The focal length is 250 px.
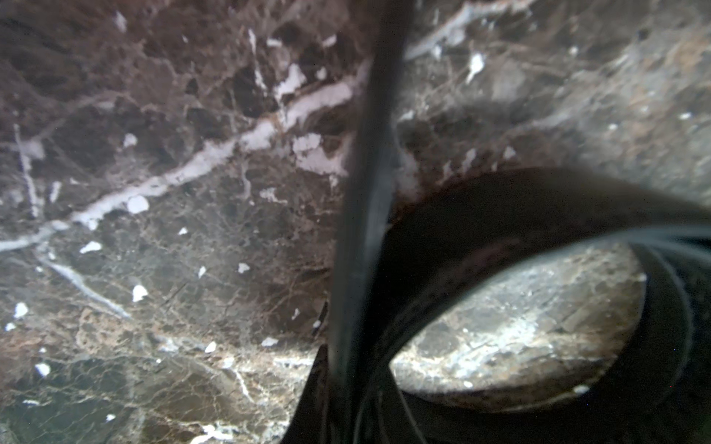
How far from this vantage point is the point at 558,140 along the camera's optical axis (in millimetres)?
77

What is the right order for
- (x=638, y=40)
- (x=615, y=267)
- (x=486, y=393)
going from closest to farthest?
(x=638, y=40), (x=615, y=267), (x=486, y=393)

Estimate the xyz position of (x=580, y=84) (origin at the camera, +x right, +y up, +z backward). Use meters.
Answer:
(0.066, 0.036, -0.072)

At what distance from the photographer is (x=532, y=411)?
0.112m

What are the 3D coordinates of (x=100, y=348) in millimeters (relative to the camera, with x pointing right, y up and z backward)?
(-111, -55, -111)

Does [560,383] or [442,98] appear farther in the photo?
[560,383]

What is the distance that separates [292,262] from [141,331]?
0.245 ft

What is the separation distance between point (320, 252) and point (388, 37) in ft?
0.216

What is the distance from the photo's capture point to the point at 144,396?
0.119m

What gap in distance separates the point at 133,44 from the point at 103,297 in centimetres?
9.1

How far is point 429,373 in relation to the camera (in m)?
0.107

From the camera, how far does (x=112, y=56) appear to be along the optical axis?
0.074 m

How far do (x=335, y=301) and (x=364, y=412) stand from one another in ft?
0.108

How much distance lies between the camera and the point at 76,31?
72 mm

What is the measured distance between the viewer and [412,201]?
84 mm

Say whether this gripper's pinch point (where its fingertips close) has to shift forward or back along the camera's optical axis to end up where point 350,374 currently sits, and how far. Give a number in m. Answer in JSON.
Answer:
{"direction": "back", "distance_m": 0.024}

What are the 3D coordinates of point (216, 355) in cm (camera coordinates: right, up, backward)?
(-5.8, -5.6, -10.9)

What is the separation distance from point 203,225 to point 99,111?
44 millimetres

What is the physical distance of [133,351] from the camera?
0.110 m

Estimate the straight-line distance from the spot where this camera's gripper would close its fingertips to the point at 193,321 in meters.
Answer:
0.066

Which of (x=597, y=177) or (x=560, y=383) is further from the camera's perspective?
(x=560, y=383)

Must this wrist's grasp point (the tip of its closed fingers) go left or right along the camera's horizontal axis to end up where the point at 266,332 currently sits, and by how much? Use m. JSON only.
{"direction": "left", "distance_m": 0.035}

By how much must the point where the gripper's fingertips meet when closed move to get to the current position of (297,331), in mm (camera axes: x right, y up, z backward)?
(-22, 6, -7)

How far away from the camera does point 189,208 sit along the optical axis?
0.088 meters

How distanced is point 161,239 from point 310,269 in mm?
55

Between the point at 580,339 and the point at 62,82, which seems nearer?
the point at 62,82

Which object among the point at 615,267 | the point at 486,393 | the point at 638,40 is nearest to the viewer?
the point at 638,40
